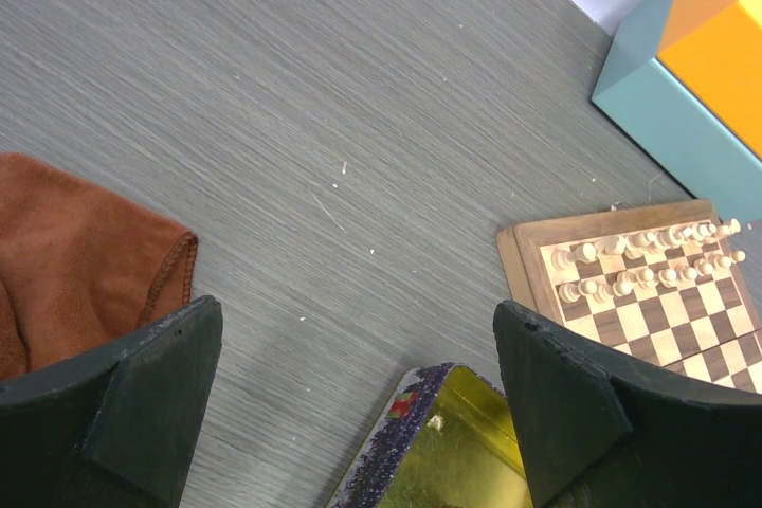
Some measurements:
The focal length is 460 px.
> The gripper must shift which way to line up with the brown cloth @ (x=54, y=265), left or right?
Confirmed: left.
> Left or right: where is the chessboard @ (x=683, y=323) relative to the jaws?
Right!
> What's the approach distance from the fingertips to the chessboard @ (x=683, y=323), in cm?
Estimated 13.7 centimeters.
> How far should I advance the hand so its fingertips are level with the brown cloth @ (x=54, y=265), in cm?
The brown cloth @ (x=54, y=265): 5.2 centimeters.
